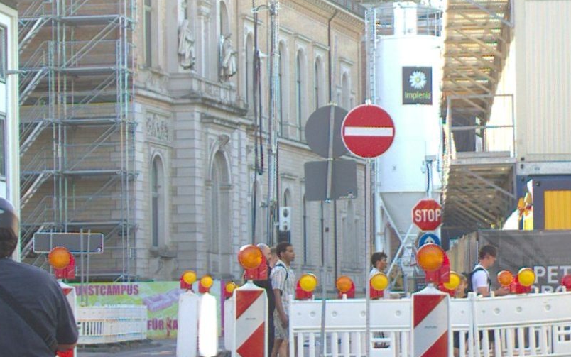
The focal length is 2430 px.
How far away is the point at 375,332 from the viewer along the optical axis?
92.0 feet

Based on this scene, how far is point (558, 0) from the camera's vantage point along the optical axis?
131 ft

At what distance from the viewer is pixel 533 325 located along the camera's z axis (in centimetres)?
2793

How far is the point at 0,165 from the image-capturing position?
76.1 m
